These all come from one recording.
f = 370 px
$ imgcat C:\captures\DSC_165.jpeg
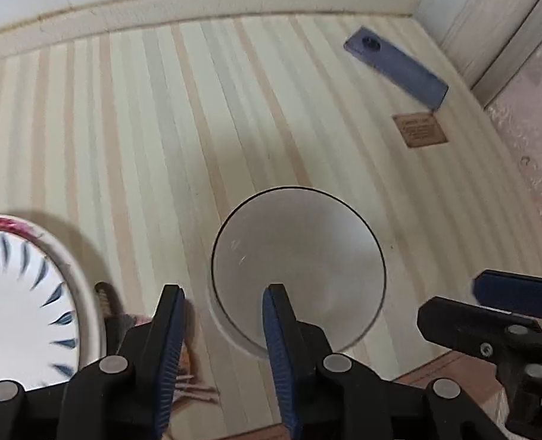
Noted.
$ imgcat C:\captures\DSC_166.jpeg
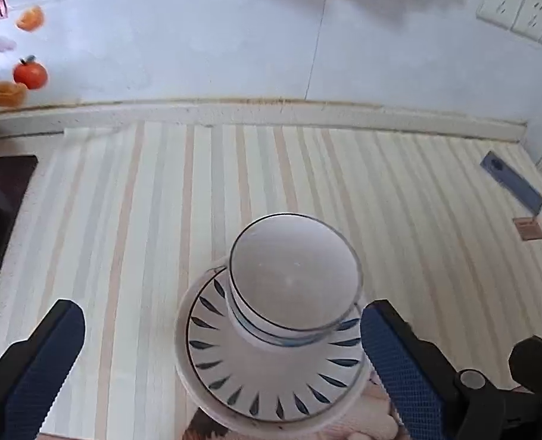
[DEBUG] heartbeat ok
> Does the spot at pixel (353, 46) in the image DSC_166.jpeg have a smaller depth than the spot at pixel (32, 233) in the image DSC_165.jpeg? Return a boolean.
False
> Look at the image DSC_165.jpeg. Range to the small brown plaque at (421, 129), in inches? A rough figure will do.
17
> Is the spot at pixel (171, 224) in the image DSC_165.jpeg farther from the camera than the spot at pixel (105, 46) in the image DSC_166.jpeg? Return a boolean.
False
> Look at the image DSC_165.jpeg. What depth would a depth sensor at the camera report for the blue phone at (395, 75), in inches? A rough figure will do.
18
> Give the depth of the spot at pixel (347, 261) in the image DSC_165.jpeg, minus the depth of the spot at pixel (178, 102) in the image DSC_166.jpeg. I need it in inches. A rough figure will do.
-12
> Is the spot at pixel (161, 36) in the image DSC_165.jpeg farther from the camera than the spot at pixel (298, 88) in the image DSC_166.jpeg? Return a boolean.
False
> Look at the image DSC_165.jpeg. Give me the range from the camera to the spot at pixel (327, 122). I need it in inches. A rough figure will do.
16
